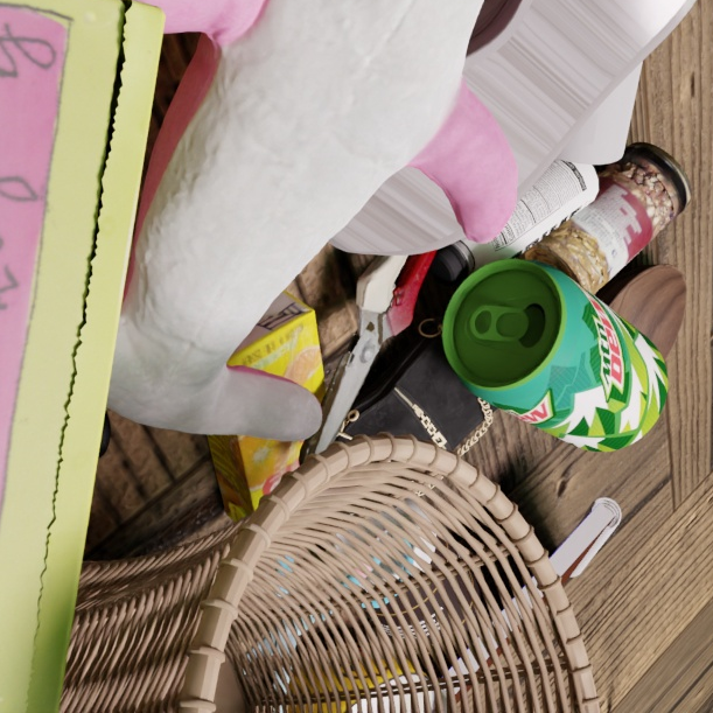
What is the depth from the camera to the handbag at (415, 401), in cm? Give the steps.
Edge pixels: (348, 413), (494, 413)
Physical span parallel to the image plane ≈ 8.7 cm
Span in the image = 494 − 348 = 146 px
Focal length ≈ 1070 px
Depth = focal length × physical span / span in the image = 1070 × 8.7 / 146 = 63.8 cm
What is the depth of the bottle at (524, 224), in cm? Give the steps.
Edge pixels: (442, 281), (593, 166)
Physical span parallel to the image plane ≈ 11.1 cm
Span in the image = √((593 − 442)² + (281 − 166)²) = 190 px
Depth = focal length × physical span / span in the image = 1070 × 11.1 / 190 = 62.5 cm
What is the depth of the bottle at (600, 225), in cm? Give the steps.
Edge pixels: (562, 271), (674, 159)
Physical span parallel to the image plane ≈ 10.1 cm
Span in the image = √((674 − 562)² + (271 − 159)²) = 158 px
Depth = focal length × physical span / span in the image = 1070 × 10.1 / 158 = 68.4 cm
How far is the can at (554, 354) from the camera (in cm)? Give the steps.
Edge pixels: (457, 289), (652, 427)
Physical span parallel to the image plane ≈ 13.9 cm
Span in the image = √((652 − 457)² + (427 − 289)²) = 239 px
Depth = focal length × physical span / span in the image = 1070 × 13.9 / 239 = 62.2 cm
